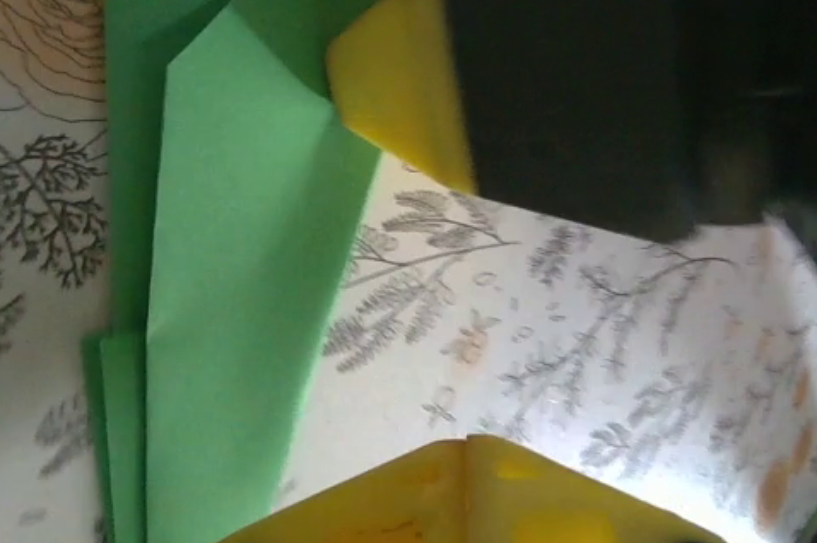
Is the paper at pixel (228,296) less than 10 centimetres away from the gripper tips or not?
yes
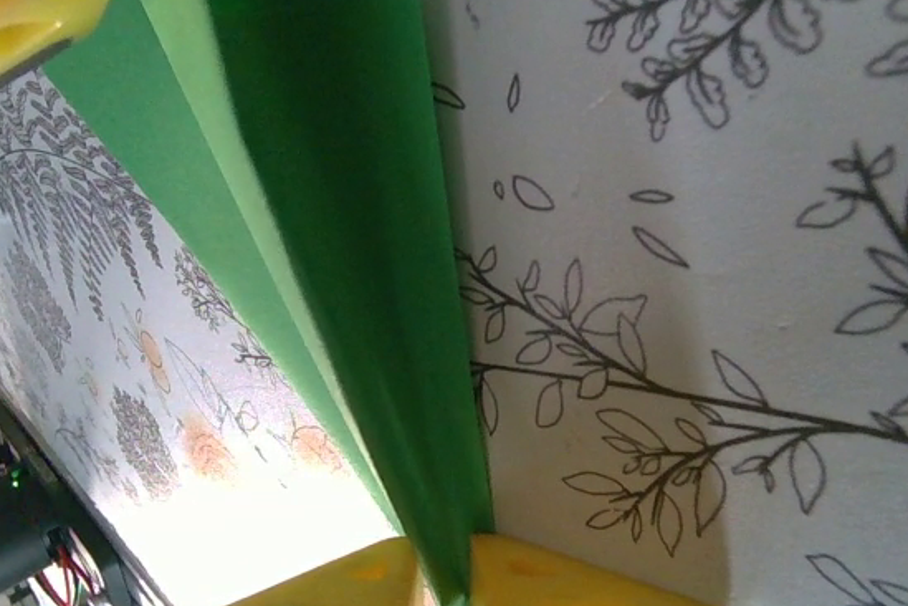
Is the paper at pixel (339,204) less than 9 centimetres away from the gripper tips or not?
yes
